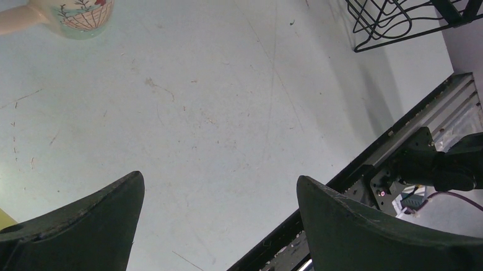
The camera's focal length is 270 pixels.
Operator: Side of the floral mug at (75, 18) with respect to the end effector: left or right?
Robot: left
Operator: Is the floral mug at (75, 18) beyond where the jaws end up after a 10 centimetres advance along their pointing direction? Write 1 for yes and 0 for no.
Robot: 1
